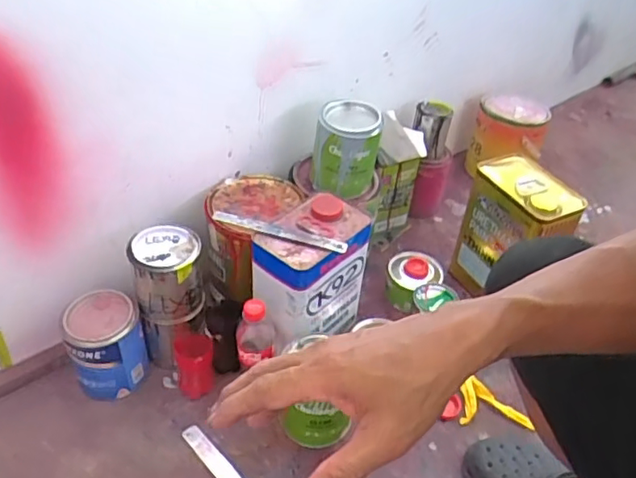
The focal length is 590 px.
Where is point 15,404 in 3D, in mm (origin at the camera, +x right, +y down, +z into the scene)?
(-451, 247, 872)

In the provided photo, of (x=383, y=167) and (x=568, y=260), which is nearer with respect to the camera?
(x=568, y=260)

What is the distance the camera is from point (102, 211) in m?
0.912

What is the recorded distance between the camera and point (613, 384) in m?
0.480

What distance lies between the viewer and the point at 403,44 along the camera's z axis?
43.80 inches

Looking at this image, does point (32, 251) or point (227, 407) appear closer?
point (227, 407)

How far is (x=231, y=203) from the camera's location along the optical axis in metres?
0.947

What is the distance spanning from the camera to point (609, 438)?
0.471 m

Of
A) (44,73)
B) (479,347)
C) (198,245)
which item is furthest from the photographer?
(198,245)

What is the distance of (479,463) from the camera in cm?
81.1

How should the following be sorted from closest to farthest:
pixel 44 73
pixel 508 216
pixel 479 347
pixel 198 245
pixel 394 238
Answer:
pixel 479 347 → pixel 44 73 → pixel 198 245 → pixel 508 216 → pixel 394 238

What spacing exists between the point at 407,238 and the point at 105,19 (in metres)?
0.772

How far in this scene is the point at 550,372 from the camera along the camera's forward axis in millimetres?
488

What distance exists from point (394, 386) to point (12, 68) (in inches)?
22.17

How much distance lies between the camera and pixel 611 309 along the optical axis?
0.405 m

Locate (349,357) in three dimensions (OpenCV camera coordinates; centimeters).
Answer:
(2.0, 7.5, 37.1)

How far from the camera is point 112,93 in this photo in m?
0.818

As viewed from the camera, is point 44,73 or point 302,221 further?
point 302,221

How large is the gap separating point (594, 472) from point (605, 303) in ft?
0.510

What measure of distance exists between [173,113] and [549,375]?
2.067ft

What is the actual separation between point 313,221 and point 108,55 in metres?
0.347

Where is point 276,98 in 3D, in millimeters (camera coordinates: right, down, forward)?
(-70, -237, 983)

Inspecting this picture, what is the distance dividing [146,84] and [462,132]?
88.3 cm
